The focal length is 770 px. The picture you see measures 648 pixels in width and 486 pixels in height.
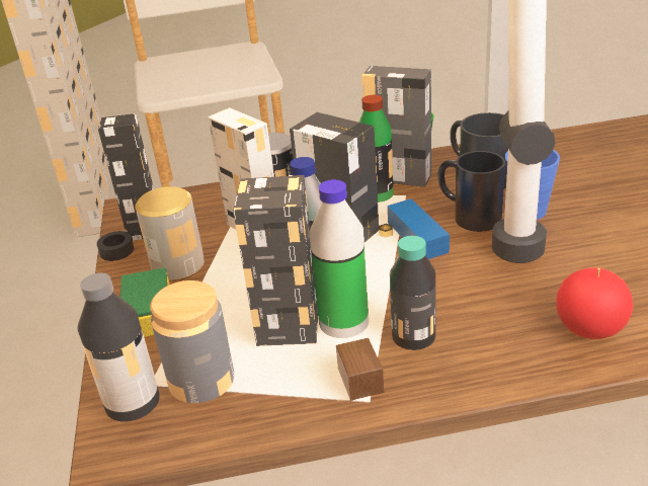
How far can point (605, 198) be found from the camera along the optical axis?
3.694ft

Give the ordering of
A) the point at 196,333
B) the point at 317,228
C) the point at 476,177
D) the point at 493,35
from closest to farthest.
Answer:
the point at 196,333 → the point at 317,228 → the point at 476,177 → the point at 493,35

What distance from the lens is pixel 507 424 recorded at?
1720 mm

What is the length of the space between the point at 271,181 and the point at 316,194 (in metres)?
0.103

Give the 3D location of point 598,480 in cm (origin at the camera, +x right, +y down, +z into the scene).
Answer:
(56.6, 48.9, 157.7)

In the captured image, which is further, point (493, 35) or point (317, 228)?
point (493, 35)

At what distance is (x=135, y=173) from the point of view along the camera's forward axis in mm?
1076

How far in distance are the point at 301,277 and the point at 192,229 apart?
22.9 cm

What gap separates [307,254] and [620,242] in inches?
18.00

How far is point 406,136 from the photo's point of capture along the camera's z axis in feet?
3.800

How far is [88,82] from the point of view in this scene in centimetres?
272.5

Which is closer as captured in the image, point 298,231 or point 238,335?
point 298,231

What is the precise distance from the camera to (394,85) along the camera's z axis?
111.9 cm

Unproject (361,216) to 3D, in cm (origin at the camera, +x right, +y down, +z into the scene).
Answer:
(5.2, -3.7, 105.1)

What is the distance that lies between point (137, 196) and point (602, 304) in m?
0.643

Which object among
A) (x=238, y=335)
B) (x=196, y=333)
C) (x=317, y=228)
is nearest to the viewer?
(x=196, y=333)

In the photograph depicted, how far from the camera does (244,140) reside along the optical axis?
1005mm

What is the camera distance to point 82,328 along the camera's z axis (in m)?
0.773

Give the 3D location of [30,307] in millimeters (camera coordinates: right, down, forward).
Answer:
(-855, 188, 2233)

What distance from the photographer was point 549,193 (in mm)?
1076

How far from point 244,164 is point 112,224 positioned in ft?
0.903

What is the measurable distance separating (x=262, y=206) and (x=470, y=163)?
1.310 feet

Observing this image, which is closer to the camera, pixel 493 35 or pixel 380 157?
pixel 380 157
